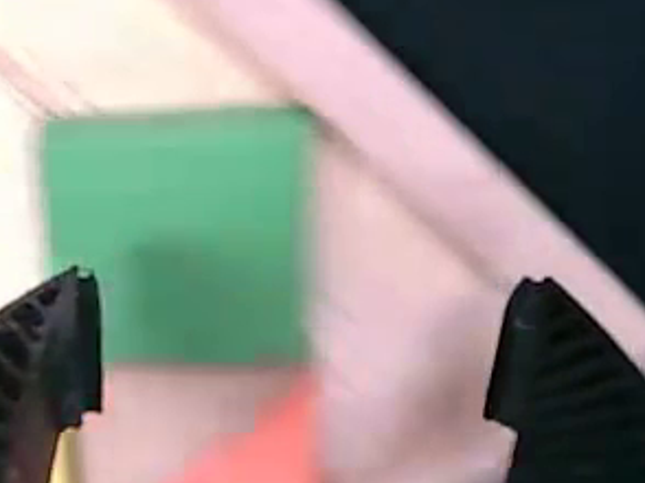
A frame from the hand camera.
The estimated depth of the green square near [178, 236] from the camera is 0.136 metres.
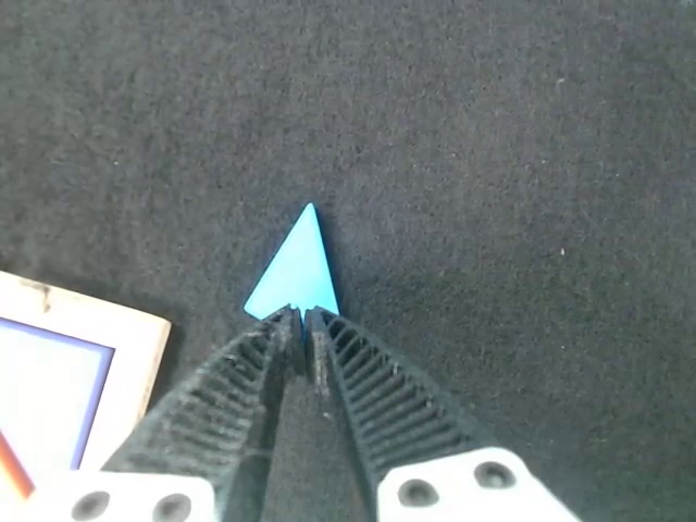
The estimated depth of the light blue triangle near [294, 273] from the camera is 0.142 metres.
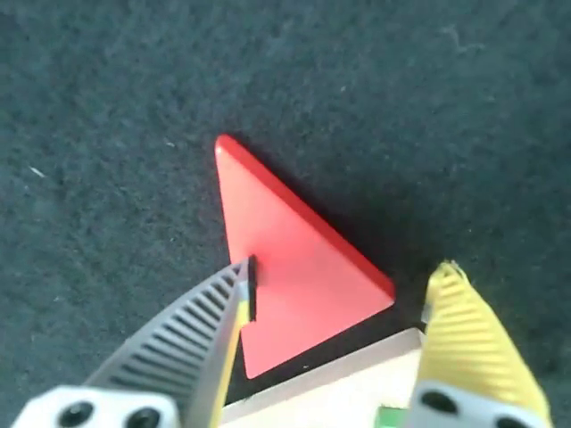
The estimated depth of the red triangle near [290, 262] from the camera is 0.116 metres.
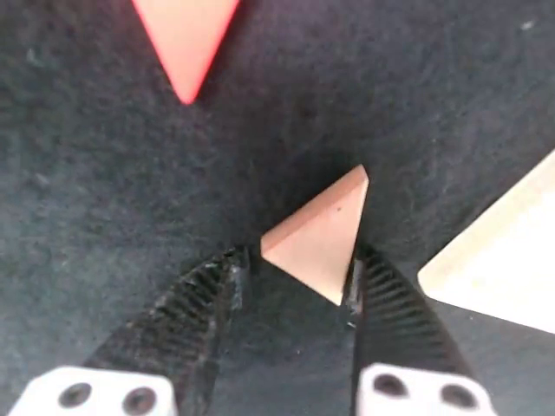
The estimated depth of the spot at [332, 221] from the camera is 0.104 metres.
